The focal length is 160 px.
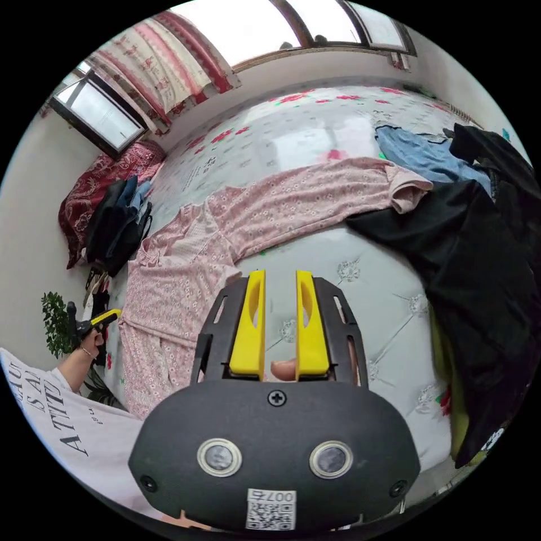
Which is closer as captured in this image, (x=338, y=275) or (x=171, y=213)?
(x=338, y=275)

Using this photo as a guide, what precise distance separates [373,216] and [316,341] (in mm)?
238

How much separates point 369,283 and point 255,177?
370mm

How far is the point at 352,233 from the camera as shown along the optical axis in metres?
0.230

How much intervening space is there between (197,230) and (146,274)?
0.235 metres

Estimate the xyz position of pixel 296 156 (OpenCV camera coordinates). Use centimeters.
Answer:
(7.2, -31.7, 35.1)

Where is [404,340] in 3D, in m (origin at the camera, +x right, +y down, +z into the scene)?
(0.178, 0.085, 0.154)

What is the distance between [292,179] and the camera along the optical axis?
12.55 inches

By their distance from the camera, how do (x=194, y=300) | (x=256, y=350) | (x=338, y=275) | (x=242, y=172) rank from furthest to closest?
(x=242, y=172), (x=194, y=300), (x=338, y=275), (x=256, y=350)

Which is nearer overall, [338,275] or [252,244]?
[338,275]

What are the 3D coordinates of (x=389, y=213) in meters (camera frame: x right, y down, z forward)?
(0.193, -0.100, 0.201)

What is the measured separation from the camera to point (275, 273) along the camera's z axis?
25.6 centimetres

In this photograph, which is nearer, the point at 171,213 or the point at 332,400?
the point at 332,400

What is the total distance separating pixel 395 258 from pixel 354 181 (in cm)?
17.3

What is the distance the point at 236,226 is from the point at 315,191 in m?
0.174

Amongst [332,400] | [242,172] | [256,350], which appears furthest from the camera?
[242,172]

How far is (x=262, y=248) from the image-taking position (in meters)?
0.277

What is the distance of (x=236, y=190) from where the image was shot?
359mm

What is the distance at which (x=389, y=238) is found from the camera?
192mm

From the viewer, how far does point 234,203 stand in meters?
0.337

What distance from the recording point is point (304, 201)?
0.935 feet

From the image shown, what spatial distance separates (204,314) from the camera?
0.273 meters

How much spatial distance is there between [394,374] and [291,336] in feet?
0.509
